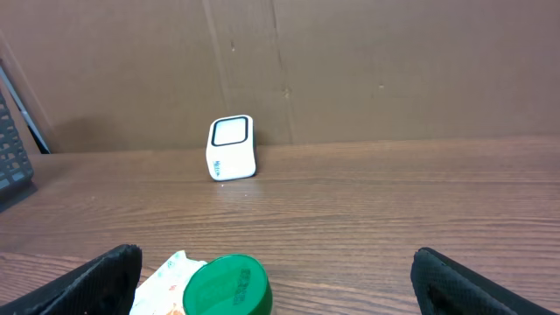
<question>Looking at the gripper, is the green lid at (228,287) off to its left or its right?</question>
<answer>Left</answer>
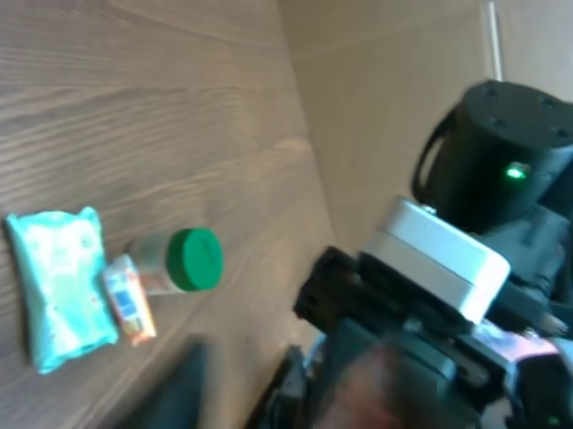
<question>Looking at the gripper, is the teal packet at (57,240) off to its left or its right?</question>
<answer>Left</answer>
